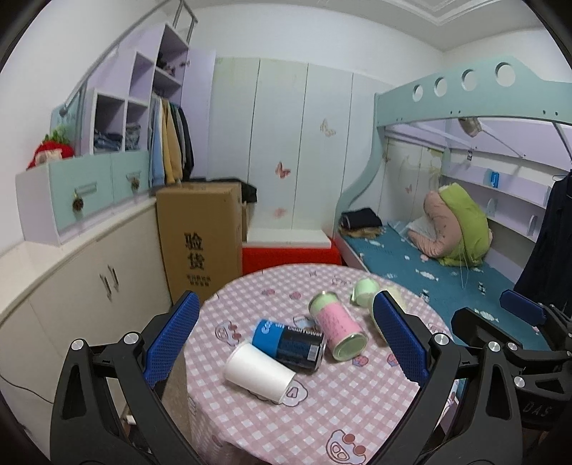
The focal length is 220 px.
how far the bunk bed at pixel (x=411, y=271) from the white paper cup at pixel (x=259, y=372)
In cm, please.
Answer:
About 124.5cm
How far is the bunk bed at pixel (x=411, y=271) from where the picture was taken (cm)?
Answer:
About 119.1cm
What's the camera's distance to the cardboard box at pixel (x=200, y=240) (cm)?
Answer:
About 111.7cm
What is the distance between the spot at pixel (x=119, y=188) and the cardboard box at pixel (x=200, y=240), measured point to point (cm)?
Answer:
About 52.0cm
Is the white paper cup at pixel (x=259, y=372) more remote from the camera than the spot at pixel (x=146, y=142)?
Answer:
No
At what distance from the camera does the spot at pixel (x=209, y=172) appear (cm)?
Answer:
About 167.4cm
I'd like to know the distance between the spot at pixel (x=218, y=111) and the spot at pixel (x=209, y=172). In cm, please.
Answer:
About 51.3cm
